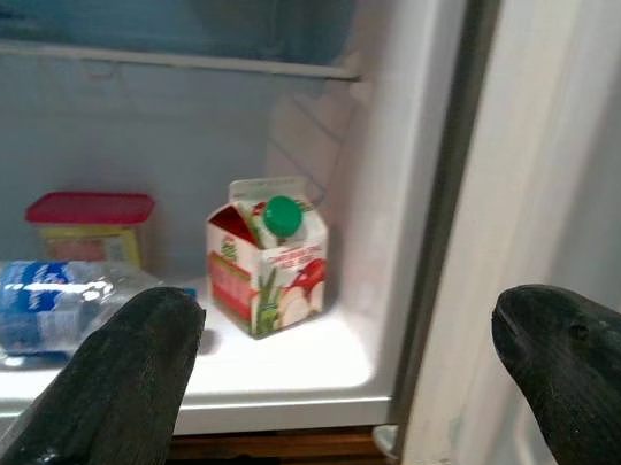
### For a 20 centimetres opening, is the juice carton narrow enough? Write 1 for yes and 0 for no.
1

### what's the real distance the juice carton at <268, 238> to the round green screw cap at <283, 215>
It's about 2.0 centimetres.

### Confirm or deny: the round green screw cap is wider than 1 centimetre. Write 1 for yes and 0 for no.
1

